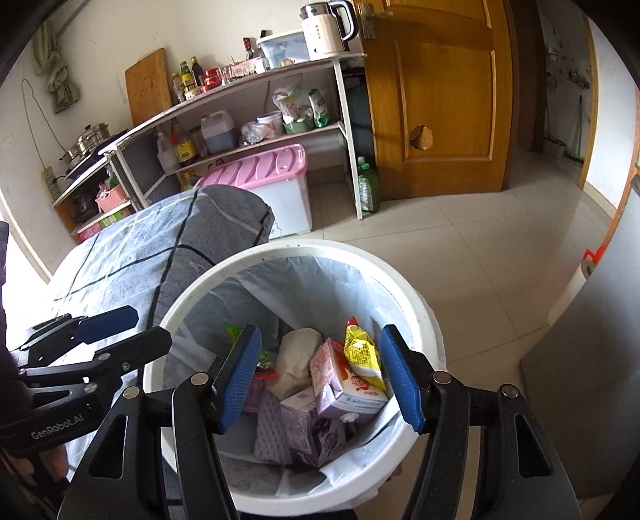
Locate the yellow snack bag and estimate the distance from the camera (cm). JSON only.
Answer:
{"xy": [360, 353], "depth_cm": 19.1}

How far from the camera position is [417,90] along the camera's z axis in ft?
2.557

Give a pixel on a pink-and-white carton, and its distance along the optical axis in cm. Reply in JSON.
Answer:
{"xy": [340, 379], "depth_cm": 18.1}

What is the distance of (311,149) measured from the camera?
122.8 centimetres

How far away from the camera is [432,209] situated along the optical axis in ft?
3.562

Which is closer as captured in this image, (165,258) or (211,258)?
(165,258)

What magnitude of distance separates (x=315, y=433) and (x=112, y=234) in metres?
0.565

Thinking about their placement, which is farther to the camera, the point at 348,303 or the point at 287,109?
the point at 287,109

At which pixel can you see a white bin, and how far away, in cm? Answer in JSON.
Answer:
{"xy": [303, 249], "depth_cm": 24.7}

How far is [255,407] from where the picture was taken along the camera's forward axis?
227 millimetres

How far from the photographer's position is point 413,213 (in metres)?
1.086

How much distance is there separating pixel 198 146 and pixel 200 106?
0.230 meters

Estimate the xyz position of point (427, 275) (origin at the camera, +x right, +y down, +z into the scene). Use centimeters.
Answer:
(39.5, 2.5, 82.9)

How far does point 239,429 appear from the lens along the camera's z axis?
0.210 meters

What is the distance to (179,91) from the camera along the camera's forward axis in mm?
904

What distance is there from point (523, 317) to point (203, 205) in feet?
3.185

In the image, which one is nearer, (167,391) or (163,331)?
(167,391)

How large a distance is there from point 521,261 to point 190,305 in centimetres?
111.9

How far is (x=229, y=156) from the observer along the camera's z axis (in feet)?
3.828

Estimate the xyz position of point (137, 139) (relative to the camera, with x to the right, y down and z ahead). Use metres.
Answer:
(-0.946, -0.679, 0.890)
